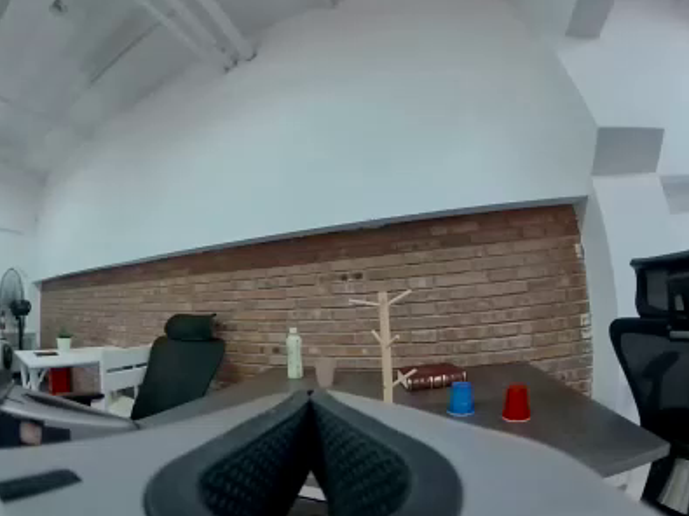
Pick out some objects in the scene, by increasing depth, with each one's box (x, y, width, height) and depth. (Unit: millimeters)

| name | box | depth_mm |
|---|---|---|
| red cup | [502, 384, 28, 38] | 481 |
| wooden rack stand | [351, 289, 62, 114] | 583 |
| blue cup | [448, 382, 26, 35] | 588 |
| beige cup | [314, 357, 23, 30] | 989 |
| light green bottle | [286, 328, 18, 50] | 1113 |
| white chair | [99, 345, 51, 73] | 1227 |
| black office chair | [131, 314, 94, 106] | 1268 |

